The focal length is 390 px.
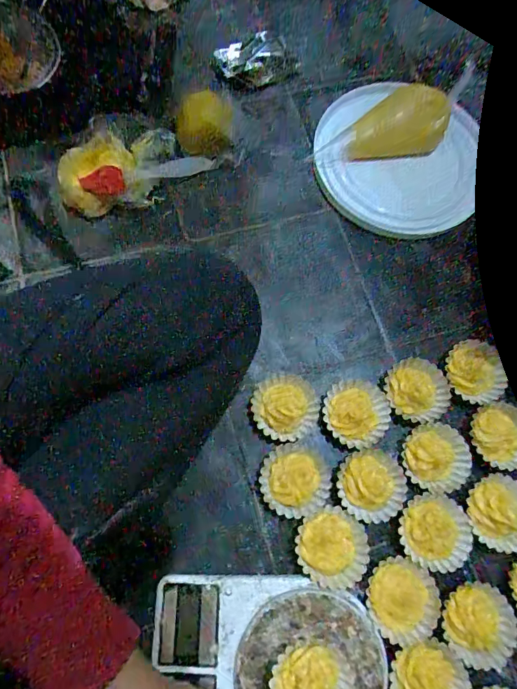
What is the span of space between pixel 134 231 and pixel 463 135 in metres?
0.46

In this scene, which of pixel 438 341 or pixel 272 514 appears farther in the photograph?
pixel 438 341

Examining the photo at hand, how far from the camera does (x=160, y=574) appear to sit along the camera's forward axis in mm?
395

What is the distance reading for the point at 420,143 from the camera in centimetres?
52.7

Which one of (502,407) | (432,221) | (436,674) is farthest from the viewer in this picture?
(432,221)

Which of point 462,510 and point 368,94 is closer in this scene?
point 462,510

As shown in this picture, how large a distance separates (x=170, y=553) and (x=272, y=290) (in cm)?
31.4

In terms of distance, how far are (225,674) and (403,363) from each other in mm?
358

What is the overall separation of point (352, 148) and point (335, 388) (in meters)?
0.33

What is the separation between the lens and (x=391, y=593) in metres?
0.40

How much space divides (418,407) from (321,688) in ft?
0.91

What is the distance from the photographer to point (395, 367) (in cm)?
45.8

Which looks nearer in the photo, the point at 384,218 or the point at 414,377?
the point at 414,377

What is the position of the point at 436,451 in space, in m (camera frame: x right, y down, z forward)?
(0.196, 0.117, 0.433)

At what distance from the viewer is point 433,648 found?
38.4cm

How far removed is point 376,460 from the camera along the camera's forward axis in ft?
1.41

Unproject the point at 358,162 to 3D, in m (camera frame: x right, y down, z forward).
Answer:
(0.136, -0.248, 0.537)

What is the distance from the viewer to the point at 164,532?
41.0cm

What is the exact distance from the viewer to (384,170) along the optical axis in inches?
21.19

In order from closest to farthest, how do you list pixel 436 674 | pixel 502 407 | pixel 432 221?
pixel 436 674, pixel 502 407, pixel 432 221

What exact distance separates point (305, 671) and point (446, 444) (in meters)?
0.26

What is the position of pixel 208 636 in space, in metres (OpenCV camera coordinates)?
(-0.048, 0.278, 0.376)

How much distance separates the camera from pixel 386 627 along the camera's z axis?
1.260 feet
